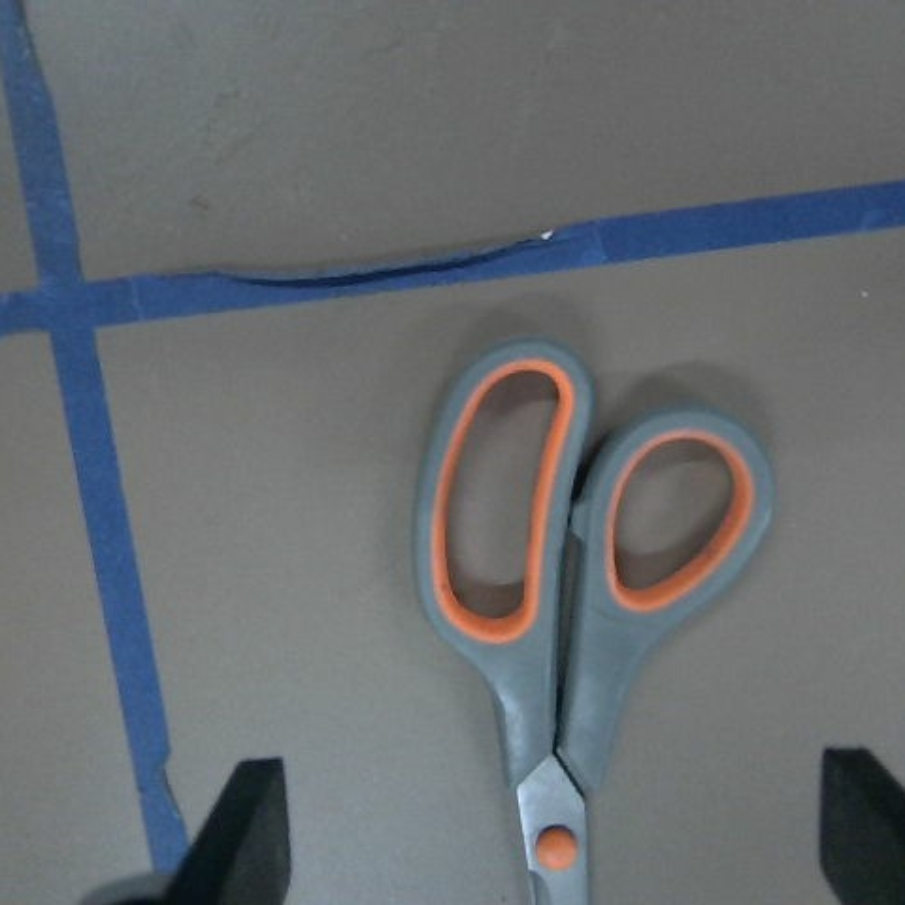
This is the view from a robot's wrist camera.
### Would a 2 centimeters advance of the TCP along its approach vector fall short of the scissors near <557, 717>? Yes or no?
Yes

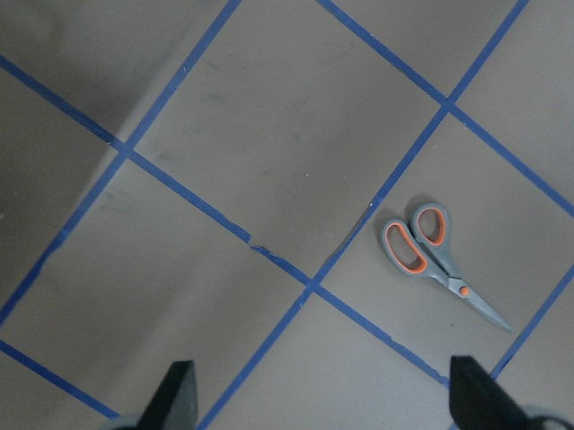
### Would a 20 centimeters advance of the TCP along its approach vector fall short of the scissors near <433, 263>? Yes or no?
Yes

